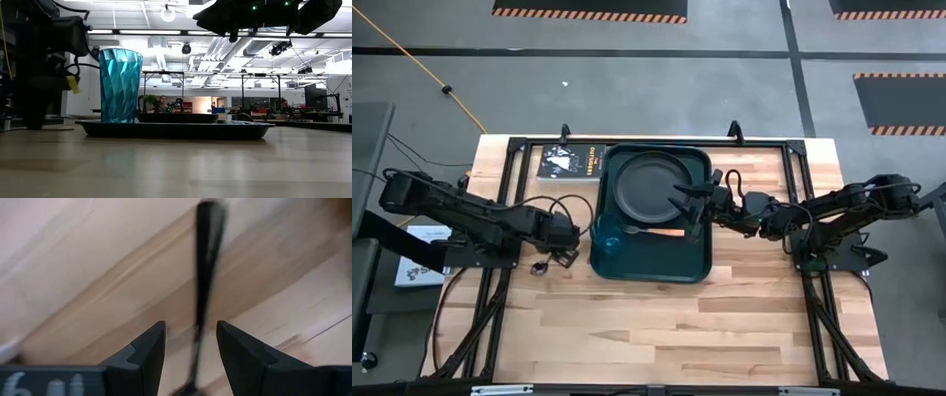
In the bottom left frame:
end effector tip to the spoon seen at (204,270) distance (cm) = 4
